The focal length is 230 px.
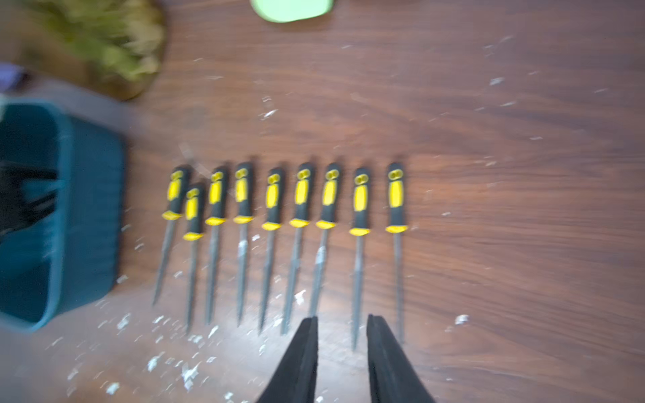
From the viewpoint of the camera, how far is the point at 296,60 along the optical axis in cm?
25.7

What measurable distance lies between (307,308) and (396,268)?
0.101 meters

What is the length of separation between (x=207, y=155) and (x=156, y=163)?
0.080 metres

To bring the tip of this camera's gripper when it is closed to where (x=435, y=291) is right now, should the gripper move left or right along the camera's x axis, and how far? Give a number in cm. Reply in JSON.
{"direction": "right", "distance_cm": 9.9}

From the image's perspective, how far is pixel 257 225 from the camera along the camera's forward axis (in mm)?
258

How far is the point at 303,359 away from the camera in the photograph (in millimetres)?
75

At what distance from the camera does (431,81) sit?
0.732 ft

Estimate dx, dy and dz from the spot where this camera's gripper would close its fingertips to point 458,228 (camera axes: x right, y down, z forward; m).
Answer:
(0.119, -0.028, 0.116)

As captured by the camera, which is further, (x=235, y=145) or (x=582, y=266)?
(x=235, y=145)

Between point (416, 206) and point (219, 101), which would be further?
point (219, 101)

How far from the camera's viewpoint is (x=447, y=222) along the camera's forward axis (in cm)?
21.4

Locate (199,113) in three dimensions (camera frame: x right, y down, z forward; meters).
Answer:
(-0.165, -0.105, 0.285)

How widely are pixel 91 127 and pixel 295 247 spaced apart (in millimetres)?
303

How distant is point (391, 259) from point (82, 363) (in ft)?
1.453

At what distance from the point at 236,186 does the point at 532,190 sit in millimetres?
296

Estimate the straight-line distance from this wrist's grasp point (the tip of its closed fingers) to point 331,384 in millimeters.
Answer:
184

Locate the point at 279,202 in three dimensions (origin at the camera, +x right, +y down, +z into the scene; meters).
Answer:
(-0.055, 0.000, 0.247)

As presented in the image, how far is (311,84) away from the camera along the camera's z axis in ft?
0.825

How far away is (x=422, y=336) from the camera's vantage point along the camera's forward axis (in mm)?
214

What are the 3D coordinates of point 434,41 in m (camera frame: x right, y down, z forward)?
(0.104, -0.148, 0.224)

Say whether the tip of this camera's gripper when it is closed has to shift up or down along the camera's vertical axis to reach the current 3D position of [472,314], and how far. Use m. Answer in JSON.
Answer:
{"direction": "down", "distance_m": 0.044}

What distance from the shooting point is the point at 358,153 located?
0.236 metres

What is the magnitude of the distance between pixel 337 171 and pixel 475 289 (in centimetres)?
16.4

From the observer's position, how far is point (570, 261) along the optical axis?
191mm

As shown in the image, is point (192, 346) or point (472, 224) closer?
point (472, 224)
